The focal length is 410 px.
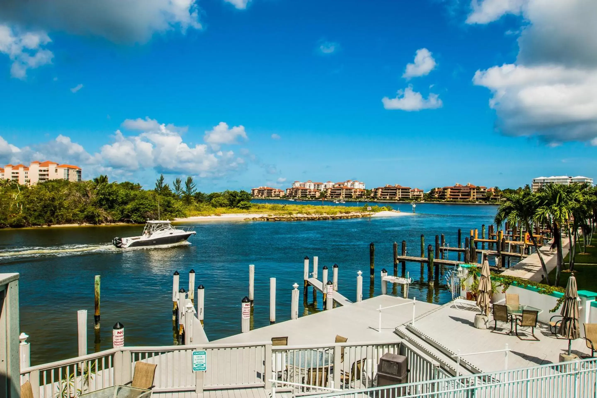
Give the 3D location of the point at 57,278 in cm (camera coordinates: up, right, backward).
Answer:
(-590, -1786, -3042)

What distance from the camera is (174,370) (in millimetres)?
10125

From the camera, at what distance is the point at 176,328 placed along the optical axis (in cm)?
1931

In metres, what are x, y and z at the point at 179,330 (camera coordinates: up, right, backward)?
(-5.79, -5.26, -18.12)

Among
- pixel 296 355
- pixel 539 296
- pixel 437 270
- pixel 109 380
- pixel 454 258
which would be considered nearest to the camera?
pixel 109 380

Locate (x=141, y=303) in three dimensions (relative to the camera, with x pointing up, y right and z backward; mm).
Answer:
(-6042, -9067, -23688)

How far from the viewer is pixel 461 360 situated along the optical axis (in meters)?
9.10

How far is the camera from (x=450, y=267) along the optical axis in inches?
1518

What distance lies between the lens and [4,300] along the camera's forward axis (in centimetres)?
416

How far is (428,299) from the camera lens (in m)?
26.6

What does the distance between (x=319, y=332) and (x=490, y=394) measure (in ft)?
27.2

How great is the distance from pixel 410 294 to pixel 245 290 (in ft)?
36.1

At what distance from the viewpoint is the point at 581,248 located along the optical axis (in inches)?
1380

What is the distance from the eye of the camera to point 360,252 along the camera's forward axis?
44.6 m

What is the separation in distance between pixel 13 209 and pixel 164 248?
3967 cm

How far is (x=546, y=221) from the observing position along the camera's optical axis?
20.2 meters

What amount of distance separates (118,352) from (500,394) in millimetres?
7407

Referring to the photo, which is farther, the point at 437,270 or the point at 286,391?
the point at 437,270

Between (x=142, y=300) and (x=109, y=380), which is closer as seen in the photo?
(x=109, y=380)

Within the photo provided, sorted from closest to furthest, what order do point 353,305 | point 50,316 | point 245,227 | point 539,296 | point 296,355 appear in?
point 296,355 → point 539,296 → point 353,305 → point 50,316 → point 245,227

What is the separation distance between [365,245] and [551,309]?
3847 centimetres

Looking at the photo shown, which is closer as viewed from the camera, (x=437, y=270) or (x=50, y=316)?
(x=50, y=316)

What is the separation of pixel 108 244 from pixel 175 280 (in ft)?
114
